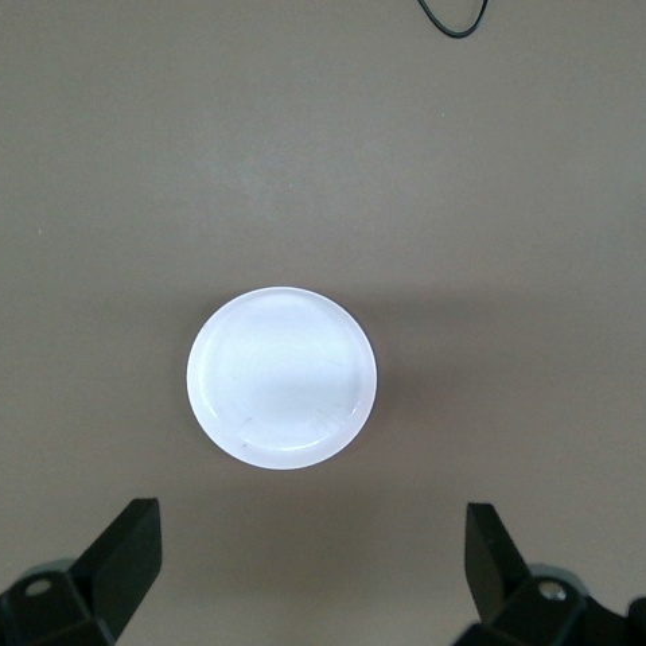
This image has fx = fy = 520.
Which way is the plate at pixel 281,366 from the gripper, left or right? Left
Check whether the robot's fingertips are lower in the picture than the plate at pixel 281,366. Yes
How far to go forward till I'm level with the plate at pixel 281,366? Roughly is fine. Approximately 14 inches
